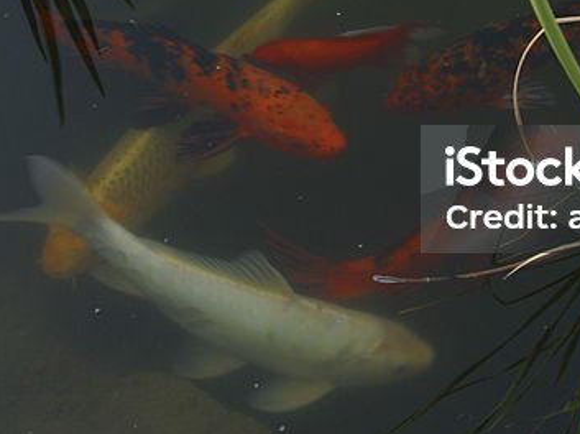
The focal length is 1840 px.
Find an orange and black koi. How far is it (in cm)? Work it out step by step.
Location: (212, 89)
Opposite edges: (41, 15), (344, 147)
Size in the image = √((344 - 41)² + (147 - 15)²) = 331 px
Physical size ≈ 30.6 cm
Depth = focal length × physical size / size in the image = 1840 × 30.6 / 331 = 170.1 cm
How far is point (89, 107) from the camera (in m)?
1.722
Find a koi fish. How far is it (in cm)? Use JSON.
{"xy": [234, 304], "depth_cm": 155.4}
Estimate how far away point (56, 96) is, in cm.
173.2
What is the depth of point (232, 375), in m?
1.533
